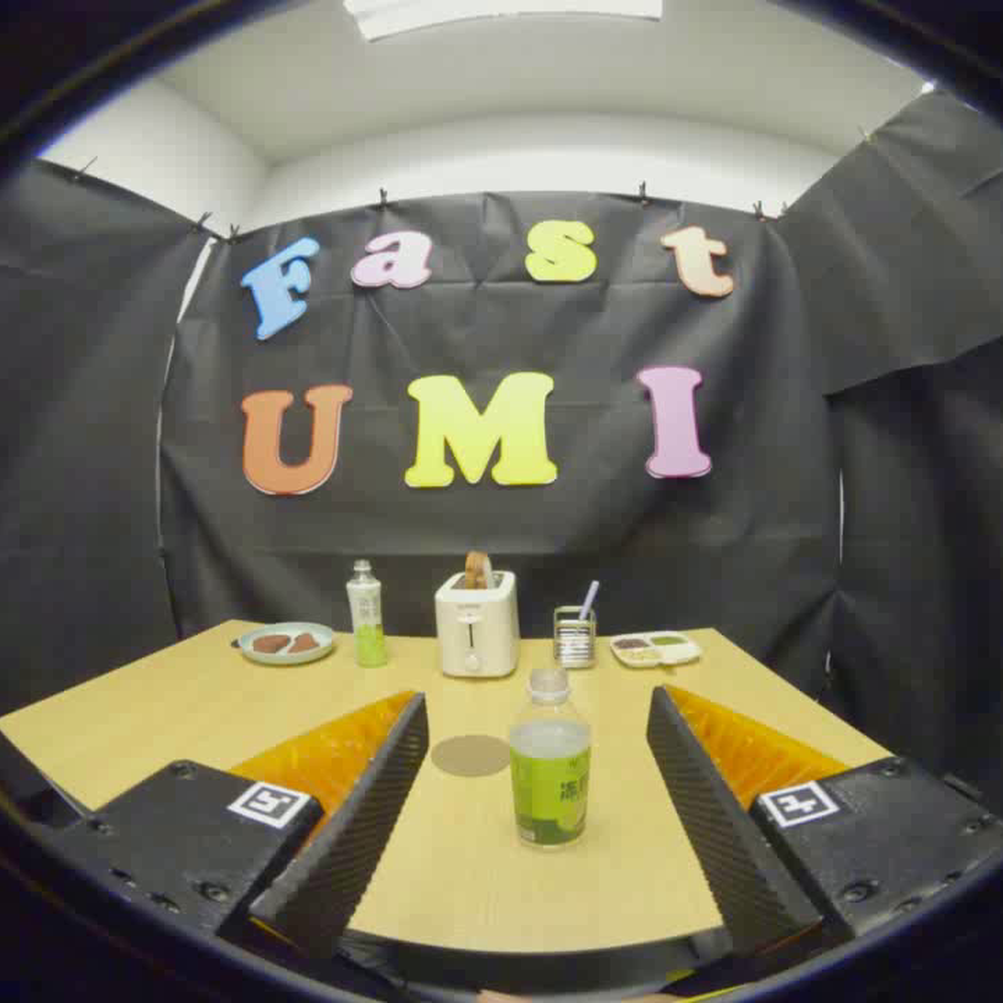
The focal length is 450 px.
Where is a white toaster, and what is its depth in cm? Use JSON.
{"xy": [477, 627], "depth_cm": 66.2}
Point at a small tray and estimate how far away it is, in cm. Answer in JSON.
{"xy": [655, 649], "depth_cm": 72.5}
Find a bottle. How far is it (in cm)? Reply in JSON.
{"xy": [549, 762], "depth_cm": 25.6}
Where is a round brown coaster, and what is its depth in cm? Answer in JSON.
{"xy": [471, 757], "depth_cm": 42.6}
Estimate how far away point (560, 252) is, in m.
1.006
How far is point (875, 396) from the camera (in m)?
0.792
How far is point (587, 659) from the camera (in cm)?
70.8
